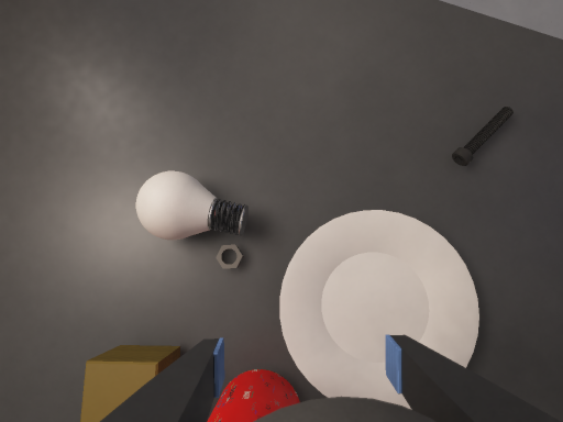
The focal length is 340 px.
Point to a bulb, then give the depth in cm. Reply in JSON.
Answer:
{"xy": [185, 208], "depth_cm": 24.7}

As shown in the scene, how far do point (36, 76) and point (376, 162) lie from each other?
32.7 cm

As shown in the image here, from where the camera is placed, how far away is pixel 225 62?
1.043 feet

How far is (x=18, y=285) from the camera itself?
0.948 feet

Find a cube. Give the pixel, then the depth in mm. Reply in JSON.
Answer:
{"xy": [121, 376], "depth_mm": 228}

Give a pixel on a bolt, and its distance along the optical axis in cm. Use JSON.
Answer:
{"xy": [481, 137], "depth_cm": 28.7}

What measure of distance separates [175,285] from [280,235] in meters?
0.099

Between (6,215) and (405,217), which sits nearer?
(405,217)

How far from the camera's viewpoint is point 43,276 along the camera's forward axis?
29.0 cm

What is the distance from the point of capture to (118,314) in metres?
0.283

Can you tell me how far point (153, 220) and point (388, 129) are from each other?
21.4 centimetres

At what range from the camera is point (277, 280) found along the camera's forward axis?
284 mm

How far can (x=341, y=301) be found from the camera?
27.7 cm

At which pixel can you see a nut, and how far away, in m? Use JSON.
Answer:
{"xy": [223, 251], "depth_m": 0.279}

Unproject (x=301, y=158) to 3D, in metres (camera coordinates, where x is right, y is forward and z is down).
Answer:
(0.018, 0.301, -0.046)

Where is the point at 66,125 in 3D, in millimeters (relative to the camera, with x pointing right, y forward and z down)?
(-198, 311, -78)

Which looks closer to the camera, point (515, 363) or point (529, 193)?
point (515, 363)

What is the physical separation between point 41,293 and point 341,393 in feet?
0.855

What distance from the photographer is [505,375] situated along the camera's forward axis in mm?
268

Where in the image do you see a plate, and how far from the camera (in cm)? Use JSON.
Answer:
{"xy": [372, 299], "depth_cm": 27.6}

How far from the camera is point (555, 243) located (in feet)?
0.931
